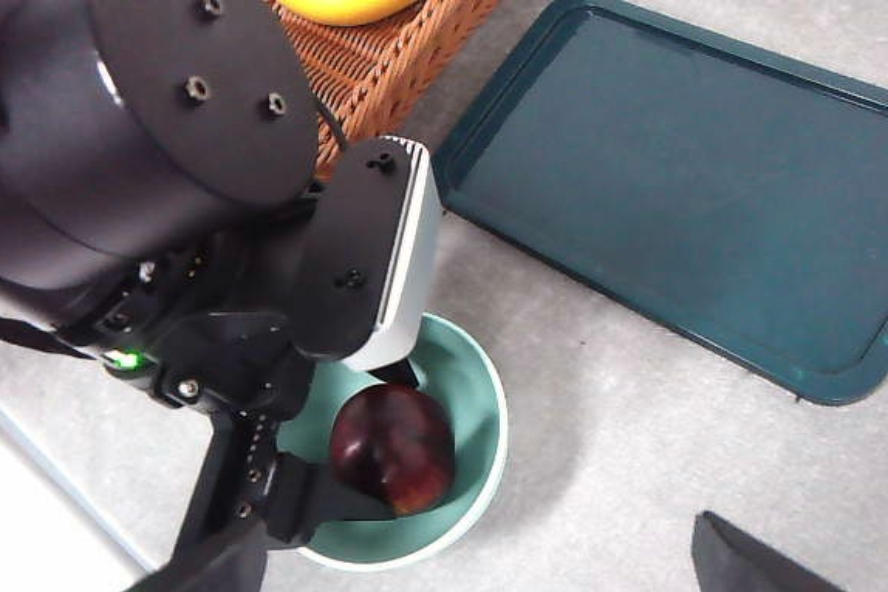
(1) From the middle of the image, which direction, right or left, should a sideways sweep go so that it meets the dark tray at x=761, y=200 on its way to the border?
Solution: Right.
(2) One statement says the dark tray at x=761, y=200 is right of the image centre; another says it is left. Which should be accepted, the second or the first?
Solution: The first.
